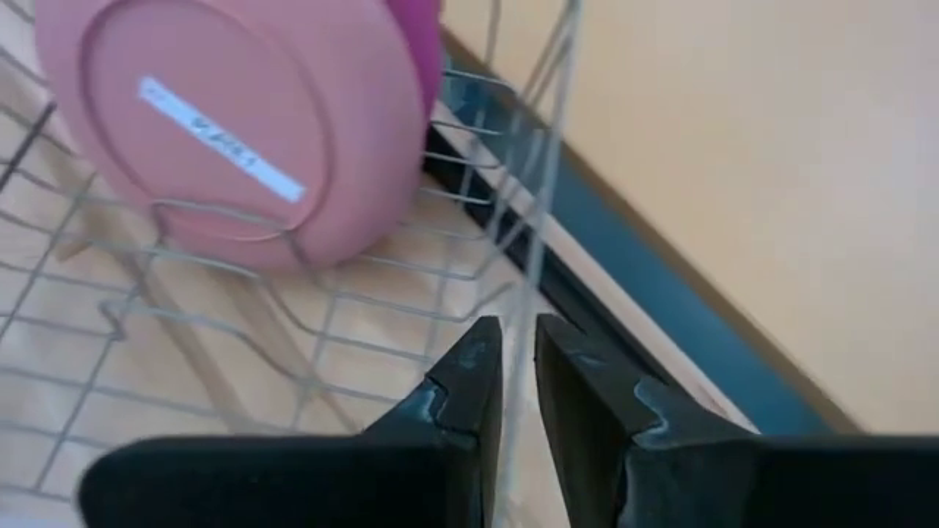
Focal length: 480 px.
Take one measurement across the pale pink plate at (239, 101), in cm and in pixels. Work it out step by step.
Real size ~ 17.4 cm
Edge pixels: (74, 134), (423, 134)
Apparent size = 423 - 74 = 349 px
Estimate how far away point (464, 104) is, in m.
0.357
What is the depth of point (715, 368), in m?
0.306
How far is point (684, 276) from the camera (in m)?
0.328
